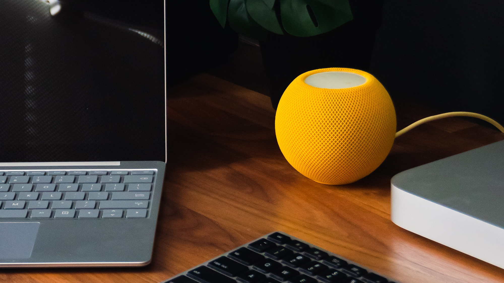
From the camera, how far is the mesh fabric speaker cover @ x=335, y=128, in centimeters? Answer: 63 cm
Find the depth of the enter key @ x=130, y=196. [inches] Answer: 24 in
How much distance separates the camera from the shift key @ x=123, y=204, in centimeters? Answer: 61 cm
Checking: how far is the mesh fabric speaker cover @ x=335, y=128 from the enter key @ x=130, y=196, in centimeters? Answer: 18 cm
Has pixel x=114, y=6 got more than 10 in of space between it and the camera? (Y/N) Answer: Y
